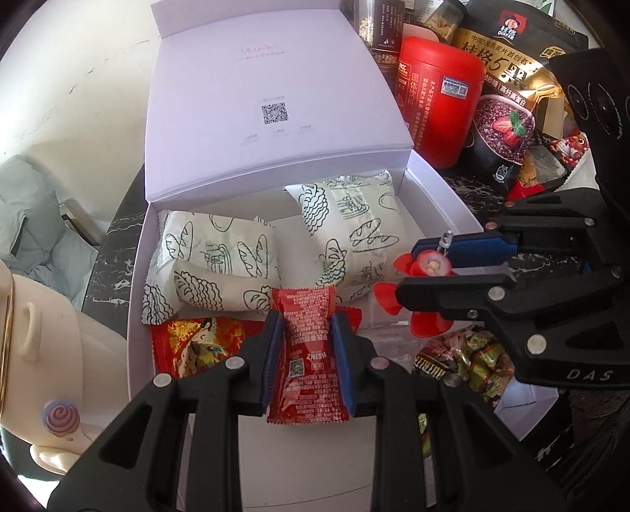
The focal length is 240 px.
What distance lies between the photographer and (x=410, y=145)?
0.181 m

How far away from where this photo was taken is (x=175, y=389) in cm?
6.2

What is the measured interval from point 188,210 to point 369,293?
0.150 meters

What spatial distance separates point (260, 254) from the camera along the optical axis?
0.504ft

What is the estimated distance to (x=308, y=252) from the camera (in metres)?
0.190

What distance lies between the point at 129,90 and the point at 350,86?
1.418ft

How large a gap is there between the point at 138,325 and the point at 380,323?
148 mm

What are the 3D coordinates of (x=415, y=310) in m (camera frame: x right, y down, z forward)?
(0.052, 0.028, 0.105)

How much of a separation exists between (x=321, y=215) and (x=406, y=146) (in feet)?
0.342

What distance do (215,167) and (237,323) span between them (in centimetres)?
11.1

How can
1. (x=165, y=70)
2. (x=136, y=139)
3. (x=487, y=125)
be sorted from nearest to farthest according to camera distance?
(x=165, y=70) < (x=487, y=125) < (x=136, y=139)

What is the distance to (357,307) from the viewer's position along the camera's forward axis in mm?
158

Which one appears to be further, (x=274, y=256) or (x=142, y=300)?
(x=274, y=256)

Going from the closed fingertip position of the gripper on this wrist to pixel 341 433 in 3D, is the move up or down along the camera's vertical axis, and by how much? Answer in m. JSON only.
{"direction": "down", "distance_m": 0.075}

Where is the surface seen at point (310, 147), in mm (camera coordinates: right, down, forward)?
(2, -78, 170)

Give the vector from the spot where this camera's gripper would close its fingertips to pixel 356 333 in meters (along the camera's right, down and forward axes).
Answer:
(0.031, 0.016, 0.013)

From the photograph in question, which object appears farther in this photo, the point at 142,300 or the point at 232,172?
the point at 232,172

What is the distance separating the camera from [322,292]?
0.432 ft

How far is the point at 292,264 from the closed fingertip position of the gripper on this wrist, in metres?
0.061

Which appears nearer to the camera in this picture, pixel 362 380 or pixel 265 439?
pixel 362 380

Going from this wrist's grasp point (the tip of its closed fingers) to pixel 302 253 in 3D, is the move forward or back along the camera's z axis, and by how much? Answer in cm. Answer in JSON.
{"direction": "forward", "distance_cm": 5.9}

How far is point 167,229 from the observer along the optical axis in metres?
0.138

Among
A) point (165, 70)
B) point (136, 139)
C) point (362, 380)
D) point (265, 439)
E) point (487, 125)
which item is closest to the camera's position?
point (362, 380)

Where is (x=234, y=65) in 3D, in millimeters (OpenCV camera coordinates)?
(-68, -173, 166)

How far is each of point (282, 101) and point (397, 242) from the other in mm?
142

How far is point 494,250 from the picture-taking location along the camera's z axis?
9.6 centimetres

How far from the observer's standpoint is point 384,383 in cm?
6.8
